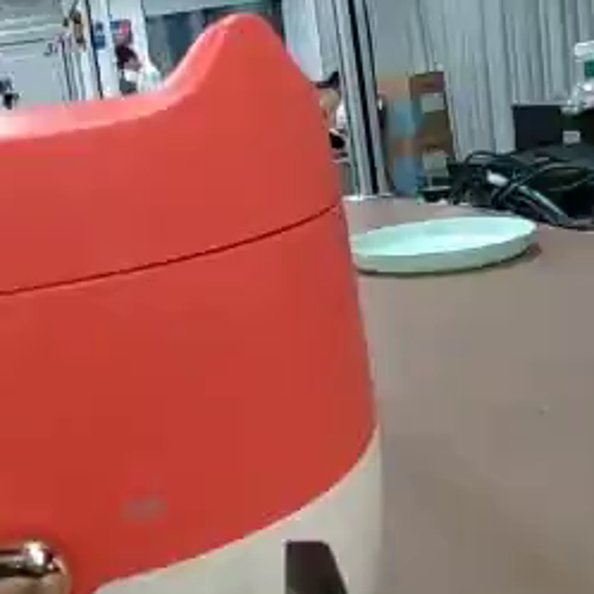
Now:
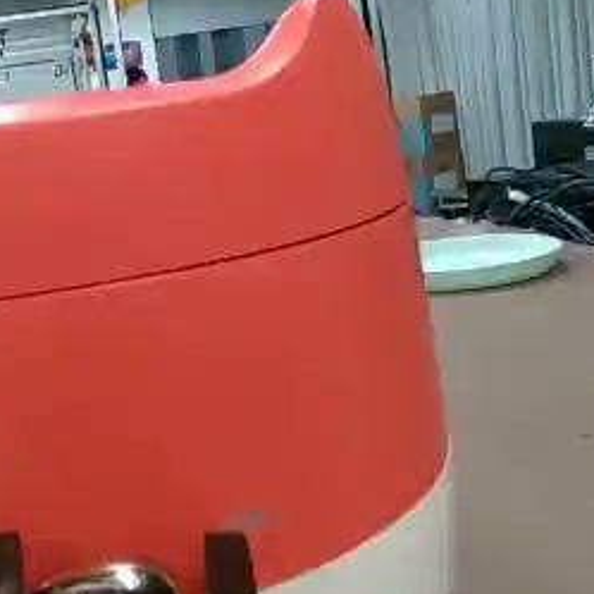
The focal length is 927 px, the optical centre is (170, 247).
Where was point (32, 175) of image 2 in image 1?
[7, 185]
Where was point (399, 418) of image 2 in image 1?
[338, 397]
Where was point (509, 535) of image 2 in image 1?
[463, 505]
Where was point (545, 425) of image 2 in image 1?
[505, 403]
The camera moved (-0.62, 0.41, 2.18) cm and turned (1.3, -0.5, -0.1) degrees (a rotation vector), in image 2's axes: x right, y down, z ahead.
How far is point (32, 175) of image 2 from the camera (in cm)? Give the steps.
In image 1: (7, 185)
Lens distortion: small
Without the rotation = (7, 185) rotated by (-1.3, 0.5, 0.1) degrees = (16, 206)
Parallax in y = 206 - 175 = 31 px
Pixels from centre = 206 - 247 = -41 px
Depth = (focal length * move down - pixels from centre * move ahead) / parallax = (927 * 0.41 - (-41) * 2.18) / 31 = (380.07 - (-89.38)) / 31 = 469.45 / 31 = 15.1 cm
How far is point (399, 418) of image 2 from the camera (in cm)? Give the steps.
In image 1: (338, 397)
Lens distortion: small
Without the rotation = (338, 397) rotated by (-1.3, 0.5, 0.1) degrees = (347, 419)
Parallax in x = 347 - 399 = -52 px
Pixels from centre = 347 - 170 = 177 px
Depth = (focal length * move right - pixels from centre * move ahead) / parallax = (927 * (-0.62) - 177 * 2.18) / (-52) = (-574.74 - 385.86) / (-52) = -960.6 / (-52) = 18.5 cm
